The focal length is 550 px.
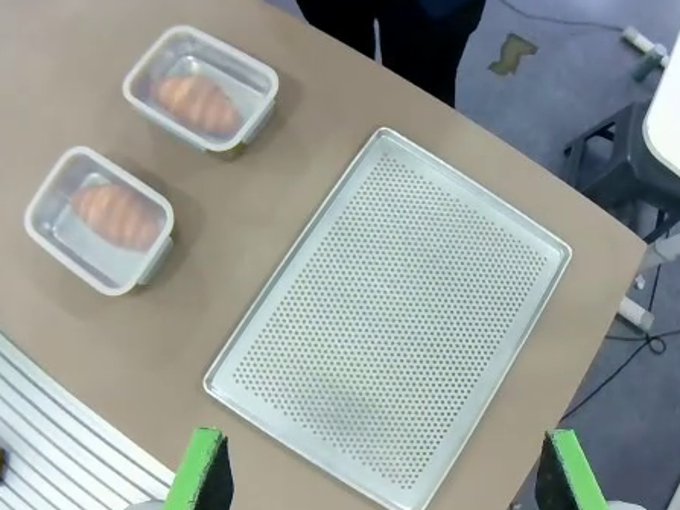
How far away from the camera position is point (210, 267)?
682 millimetres

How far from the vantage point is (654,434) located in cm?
146.2

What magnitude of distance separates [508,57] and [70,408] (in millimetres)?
1675

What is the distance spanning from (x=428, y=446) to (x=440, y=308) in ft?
0.56

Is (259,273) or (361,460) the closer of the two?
(361,460)

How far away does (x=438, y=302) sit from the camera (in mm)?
674

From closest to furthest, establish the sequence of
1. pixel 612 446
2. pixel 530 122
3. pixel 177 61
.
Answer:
pixel 177 61 → pixel 612 446 → pixel 530 122

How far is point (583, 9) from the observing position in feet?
5.96

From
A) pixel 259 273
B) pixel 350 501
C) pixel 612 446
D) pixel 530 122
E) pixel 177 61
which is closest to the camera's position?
pixel 350 501

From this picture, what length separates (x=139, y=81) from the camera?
693 millimetres

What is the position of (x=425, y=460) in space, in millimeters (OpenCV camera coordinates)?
(101, 248, 630)

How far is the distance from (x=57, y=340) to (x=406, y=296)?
0.46 meters

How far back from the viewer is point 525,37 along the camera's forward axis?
1778 millimetres

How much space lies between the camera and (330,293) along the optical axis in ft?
2.22

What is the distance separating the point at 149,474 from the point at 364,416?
0.36 m

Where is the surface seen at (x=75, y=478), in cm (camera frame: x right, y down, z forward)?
(-42.1, 34.0, 74.7)

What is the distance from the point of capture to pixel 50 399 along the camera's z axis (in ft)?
2.55

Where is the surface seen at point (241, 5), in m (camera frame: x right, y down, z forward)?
(-0.153, -0.376, 0.769)

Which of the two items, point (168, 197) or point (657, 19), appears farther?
point (657, 19)

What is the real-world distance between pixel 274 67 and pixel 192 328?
372mm

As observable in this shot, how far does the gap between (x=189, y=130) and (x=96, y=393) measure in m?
0.36

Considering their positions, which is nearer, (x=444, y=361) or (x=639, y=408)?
(x=444, y=361)

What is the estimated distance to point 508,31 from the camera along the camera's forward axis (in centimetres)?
178.3
